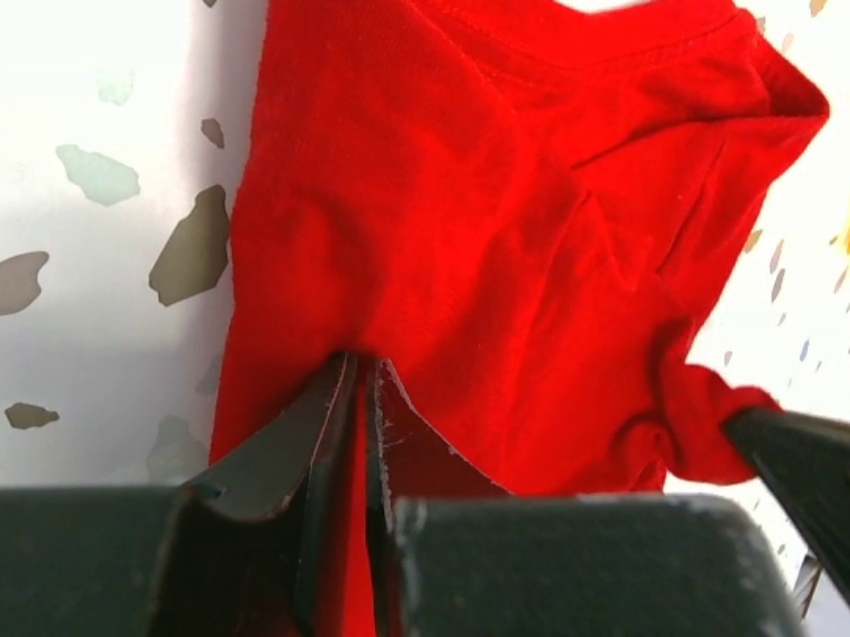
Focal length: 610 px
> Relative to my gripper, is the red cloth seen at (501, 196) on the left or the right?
right
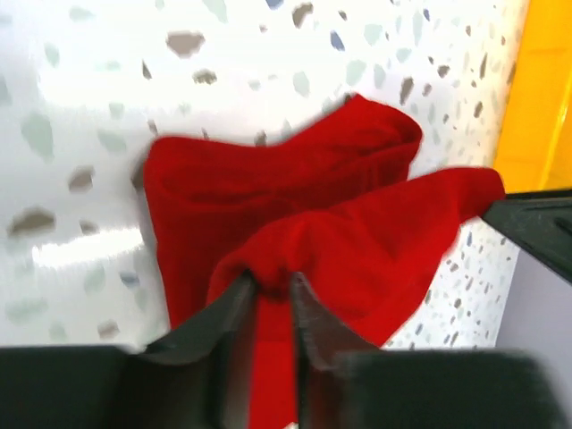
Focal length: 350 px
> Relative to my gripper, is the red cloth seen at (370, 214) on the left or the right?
right
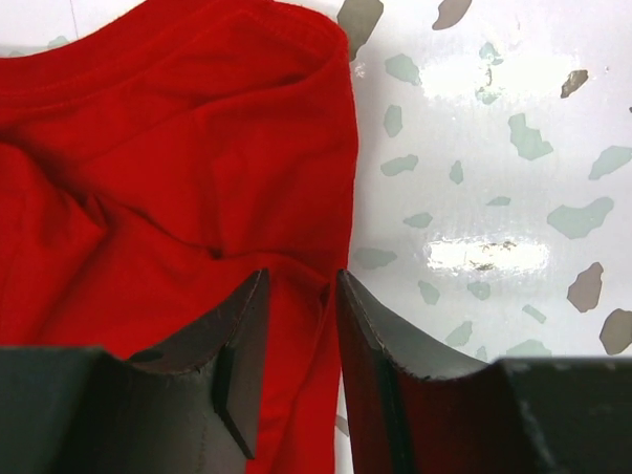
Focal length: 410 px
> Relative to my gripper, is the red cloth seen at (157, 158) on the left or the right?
left
